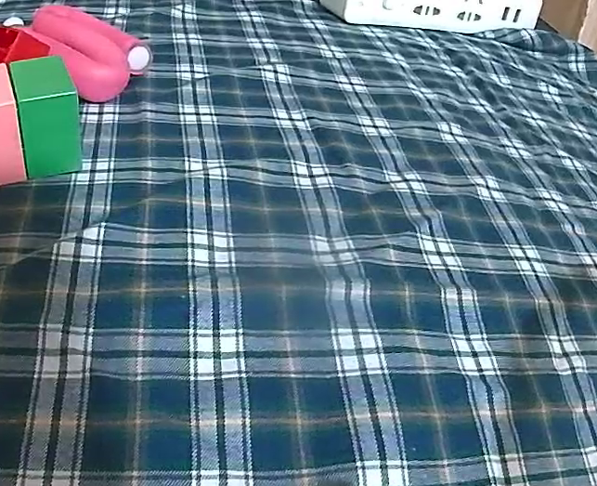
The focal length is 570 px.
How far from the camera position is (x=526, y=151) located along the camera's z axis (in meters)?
0.267

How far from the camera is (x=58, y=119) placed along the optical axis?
0.166 metres

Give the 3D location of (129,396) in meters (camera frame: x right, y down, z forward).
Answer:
(-0.039, 0.036, 0.126)

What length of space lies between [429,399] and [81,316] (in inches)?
3.71

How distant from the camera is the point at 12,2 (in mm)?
297

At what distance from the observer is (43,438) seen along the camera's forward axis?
11.2 centimetres

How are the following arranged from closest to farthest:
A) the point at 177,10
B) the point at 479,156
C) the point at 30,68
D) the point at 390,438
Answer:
the point at 390,438 < the point at 30,68 < the point at 479,156 < the point at 177,10

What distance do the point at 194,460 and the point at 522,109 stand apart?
0.903 ft

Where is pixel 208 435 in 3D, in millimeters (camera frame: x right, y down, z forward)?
(-20, 43, 123)

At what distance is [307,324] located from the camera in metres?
0.154

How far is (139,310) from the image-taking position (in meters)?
0.144

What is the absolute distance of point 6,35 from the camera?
18.9 cm

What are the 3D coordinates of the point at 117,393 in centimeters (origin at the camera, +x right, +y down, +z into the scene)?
(-4.2, 3.5, 12.5)

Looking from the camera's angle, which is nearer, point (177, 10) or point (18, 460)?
point (18, 460)

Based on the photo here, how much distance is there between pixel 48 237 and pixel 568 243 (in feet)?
0.639

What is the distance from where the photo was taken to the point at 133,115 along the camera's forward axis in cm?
21.5

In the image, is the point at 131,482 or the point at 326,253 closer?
the point at 131,482

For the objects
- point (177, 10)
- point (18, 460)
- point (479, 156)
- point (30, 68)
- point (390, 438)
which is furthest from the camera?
point (177, 10)

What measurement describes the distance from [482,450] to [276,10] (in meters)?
0.277

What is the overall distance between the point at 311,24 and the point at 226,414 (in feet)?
0.862

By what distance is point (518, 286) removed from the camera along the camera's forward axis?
0.189 m

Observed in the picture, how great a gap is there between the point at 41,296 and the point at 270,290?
63 mm
